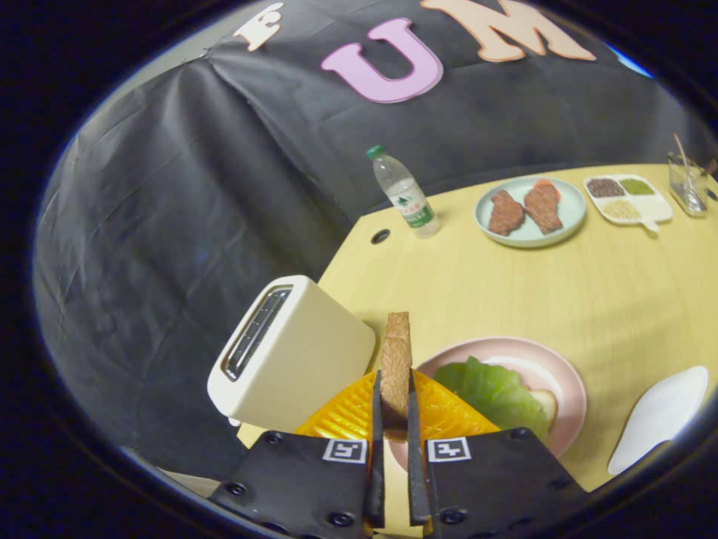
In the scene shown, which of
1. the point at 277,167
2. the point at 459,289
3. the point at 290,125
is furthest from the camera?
the point at 277,167

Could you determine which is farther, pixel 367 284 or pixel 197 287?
pixel 197 287

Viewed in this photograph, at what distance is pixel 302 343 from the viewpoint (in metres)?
0.252

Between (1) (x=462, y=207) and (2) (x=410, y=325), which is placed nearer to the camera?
(2) (x=410, y=325)

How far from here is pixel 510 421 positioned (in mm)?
150

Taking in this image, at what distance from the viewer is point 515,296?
0.272 meters

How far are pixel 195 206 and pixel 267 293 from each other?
52.4 cm

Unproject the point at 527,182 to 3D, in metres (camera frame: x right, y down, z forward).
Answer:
(0.328, -0.210, 0.378)

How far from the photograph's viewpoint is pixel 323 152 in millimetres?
680

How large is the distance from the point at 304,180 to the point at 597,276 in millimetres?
848

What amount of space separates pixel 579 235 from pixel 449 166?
0.410 meters

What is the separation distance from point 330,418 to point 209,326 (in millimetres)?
658

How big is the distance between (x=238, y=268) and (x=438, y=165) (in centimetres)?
64.7

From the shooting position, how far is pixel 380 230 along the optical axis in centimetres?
62.8

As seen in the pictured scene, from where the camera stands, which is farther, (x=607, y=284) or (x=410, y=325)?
(x=410, y=325)

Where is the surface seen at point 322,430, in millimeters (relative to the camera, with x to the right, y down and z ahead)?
(-18, 73, 78)

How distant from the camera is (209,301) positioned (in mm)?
599

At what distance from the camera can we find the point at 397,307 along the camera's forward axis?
389mm

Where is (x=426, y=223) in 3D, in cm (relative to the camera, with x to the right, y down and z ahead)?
(13.1, -10.5, 46.3)

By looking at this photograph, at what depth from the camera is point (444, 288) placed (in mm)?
360

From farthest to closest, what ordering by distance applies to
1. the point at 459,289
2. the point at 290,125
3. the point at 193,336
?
the point at 290,125, the point at 193,336, the point at 459,289

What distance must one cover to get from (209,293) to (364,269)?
452mm

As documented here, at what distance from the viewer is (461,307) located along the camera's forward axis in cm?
31.7
